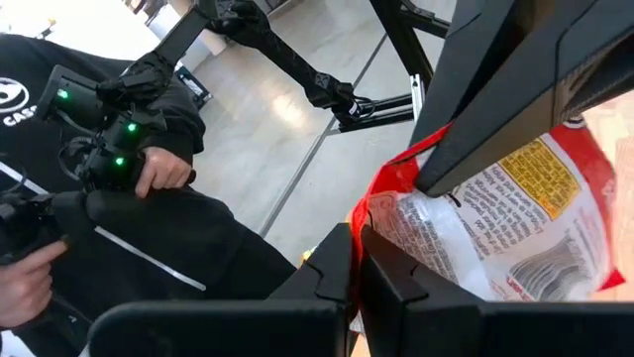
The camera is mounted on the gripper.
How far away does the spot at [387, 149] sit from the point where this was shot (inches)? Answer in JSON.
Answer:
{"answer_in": 89.1}
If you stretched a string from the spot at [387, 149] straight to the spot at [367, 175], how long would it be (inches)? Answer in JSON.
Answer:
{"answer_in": 9.7}
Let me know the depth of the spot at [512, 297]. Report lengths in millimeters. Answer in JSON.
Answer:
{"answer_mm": 115}
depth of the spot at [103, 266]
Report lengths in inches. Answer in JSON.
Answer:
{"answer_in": 25.5}
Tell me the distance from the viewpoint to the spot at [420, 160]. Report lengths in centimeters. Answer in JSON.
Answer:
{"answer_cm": 9.6}
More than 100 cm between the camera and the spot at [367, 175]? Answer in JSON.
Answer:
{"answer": true}
